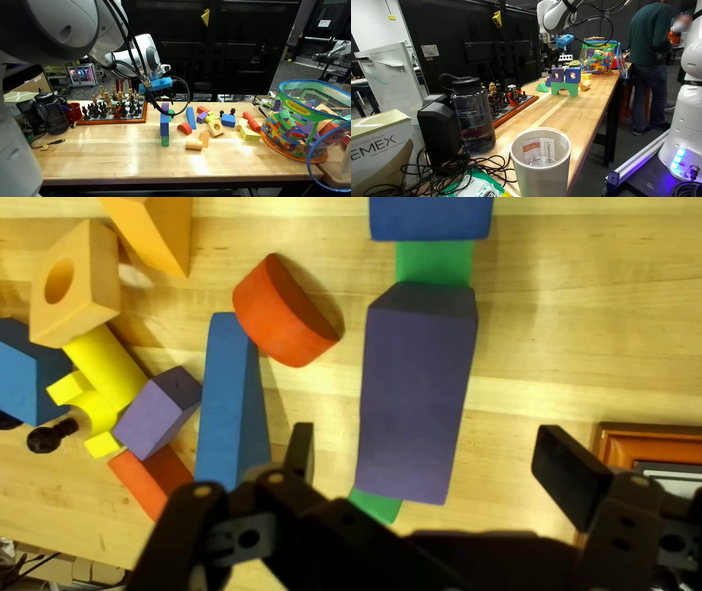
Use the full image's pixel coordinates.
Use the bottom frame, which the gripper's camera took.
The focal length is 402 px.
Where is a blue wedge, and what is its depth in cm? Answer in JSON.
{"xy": [233, 399], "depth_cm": 30.6}
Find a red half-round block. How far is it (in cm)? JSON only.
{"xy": [285, 315], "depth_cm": 26.3}
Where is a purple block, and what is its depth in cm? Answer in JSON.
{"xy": [415, 399], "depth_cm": 14.0}
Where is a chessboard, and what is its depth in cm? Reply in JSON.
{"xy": [658, 446], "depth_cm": 25.8}
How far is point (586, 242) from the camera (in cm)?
23.9
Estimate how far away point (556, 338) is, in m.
0.26
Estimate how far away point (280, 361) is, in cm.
28.7
